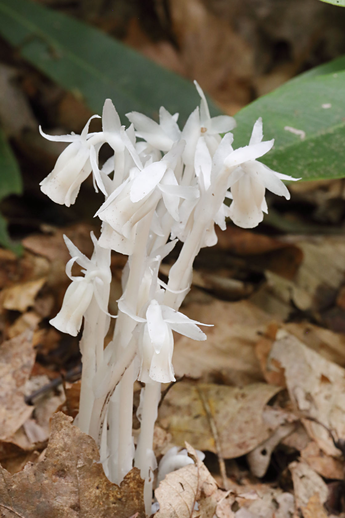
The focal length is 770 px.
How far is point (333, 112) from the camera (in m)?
0.31
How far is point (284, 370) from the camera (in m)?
0.35
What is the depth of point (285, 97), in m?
0.32
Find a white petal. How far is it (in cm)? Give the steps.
Pixel: (191, 136)
Endpoints: (187, 163), (195, 108)
Apparent span = √((195 − 187)² + (163 − 108)²) = 56 px
True span ≈ 1.9 cm
Distance from the camera = focal length × true span / apparent span = 770 × 1.9 / 56 = 26.1 cm
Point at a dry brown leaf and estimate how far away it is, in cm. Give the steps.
Pixel: (224, 416)
Endpoints: (159, 414), (277, 425)
Apparent span = √((277 − 159)² + (425 − 414)²) = 119 px
True span ≈ 5.0 cm
Distance from the camera = focal length × true span / apparent span = 770 × 5.0 / 119 = 32.4 cm
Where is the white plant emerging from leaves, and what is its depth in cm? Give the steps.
Pixel: (142, 231)
Endpoints: (105, 470), (198, 85)
Apparent span = √((198 − 105)² + (470 − 85)²) = 396 px
True span ≈ 12.9 cm
Distance from the camera = focal length × true span / apparent span = 770 × 12.9 / 396 = 25.1 cm
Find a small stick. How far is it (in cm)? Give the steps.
Pixel: (215, 437)
Endpoints: (196, 386), (227, 489)
Apparent span = √((227 − 196)² + (489 − 386)²) = 108 px
True span ≈ 4.5 cm
Distance from the camera = focal length × true span / apparent span = 770 × 4.5 / 108 = 32.1 cm
